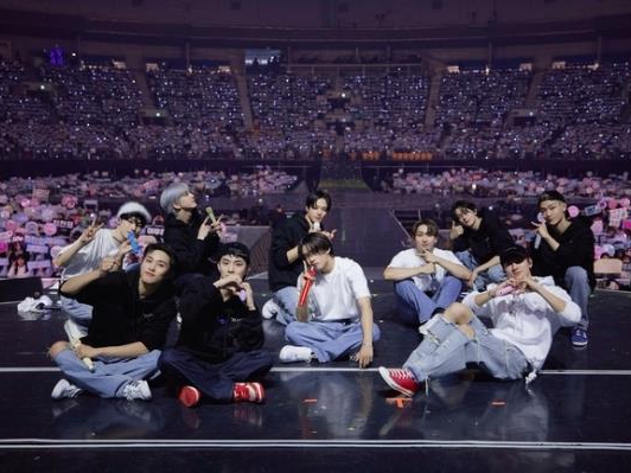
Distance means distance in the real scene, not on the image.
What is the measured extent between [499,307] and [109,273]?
277 centimetres

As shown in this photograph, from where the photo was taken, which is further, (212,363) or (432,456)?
(212,363)

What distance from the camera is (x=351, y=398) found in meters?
4.21

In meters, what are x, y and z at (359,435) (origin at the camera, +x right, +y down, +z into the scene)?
(0.26, 1.15, 3.61)

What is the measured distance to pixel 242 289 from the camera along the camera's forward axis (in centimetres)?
417

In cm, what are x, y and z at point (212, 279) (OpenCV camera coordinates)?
(-71, 30, 434)

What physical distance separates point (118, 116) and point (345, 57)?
54.1 feet

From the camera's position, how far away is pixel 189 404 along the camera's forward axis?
404 cm

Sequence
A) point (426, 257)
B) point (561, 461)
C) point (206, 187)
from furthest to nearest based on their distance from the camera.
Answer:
1. point (206, 187)
2. point (426, 257)
3. point (561, 461)

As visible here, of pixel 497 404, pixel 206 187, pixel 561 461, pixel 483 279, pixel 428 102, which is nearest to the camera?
pixel 561 461

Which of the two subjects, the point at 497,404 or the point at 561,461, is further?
the point at 497,404

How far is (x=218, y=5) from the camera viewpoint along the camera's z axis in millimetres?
44245

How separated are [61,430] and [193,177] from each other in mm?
24216

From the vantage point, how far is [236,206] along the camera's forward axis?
69.5ft

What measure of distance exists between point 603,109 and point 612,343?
32923mm

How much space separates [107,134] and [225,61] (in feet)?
43.1

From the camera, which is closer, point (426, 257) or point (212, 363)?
point (212, 363)

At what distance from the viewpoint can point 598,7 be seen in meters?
39.4

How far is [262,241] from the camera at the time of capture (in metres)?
15.8

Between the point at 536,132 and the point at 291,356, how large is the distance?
107 ft

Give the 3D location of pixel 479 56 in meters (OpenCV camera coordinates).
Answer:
(11.36, -12.47, 42.82)

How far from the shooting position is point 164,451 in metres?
3.40

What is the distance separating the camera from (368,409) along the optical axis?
158 inches
